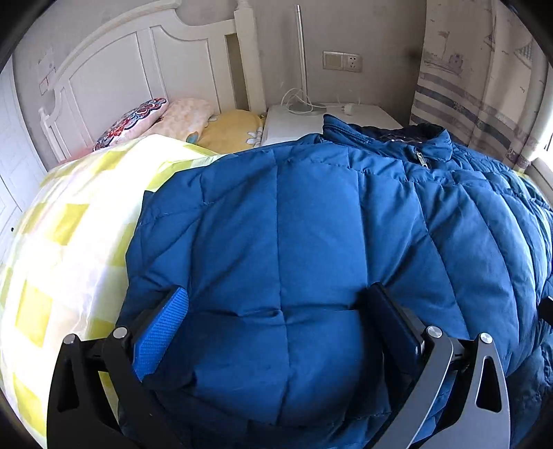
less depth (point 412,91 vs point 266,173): Point 266,173.
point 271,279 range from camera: 0.096 meters.
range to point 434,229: 0.106 meters.
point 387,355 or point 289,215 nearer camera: Point 387,355.
